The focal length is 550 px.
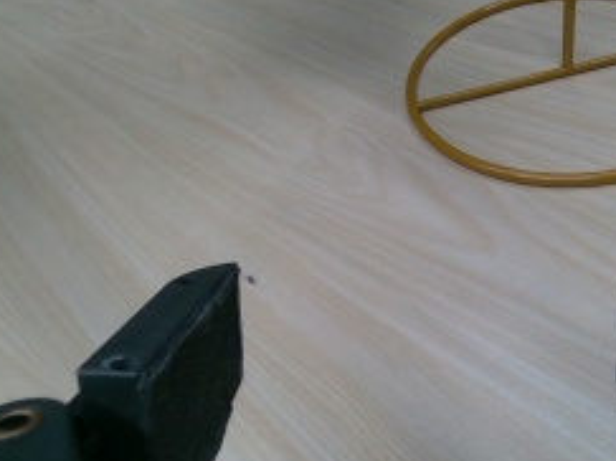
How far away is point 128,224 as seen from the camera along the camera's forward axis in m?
0.285

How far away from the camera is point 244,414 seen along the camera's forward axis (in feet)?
0.639

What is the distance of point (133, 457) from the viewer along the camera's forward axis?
0.221 feet

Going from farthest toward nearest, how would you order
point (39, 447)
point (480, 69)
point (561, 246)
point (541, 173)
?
point (480, 69) → point (541, 173) → point (561, 246) → point (39, 447)

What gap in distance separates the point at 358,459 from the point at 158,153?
211 millimetres

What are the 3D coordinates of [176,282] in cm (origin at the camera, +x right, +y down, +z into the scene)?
(-2.1, 0.8, 9.2)

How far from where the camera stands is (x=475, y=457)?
0.525 feet

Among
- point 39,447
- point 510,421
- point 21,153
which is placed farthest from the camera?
point 21,153

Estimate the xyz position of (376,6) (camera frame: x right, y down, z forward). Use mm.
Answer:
(45, -146, 361)

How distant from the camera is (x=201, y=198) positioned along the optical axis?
0.281 m

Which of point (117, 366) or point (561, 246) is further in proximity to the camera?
point (561, 246)

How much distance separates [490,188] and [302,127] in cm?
11.0

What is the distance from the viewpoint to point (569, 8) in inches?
9.46

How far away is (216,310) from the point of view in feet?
0.286

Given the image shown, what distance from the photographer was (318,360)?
0.200m

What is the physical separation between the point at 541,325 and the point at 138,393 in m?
0.154

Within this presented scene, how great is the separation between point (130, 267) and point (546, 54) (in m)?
0.233

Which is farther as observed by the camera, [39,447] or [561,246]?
[561,246]

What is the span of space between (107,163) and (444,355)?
0.740 feet

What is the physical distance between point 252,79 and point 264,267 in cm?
15.1

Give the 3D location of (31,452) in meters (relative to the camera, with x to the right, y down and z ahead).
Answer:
(-0.028, 0.023, 0.059)

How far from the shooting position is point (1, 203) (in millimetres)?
328

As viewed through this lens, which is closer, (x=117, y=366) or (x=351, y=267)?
(x=117, y=366)
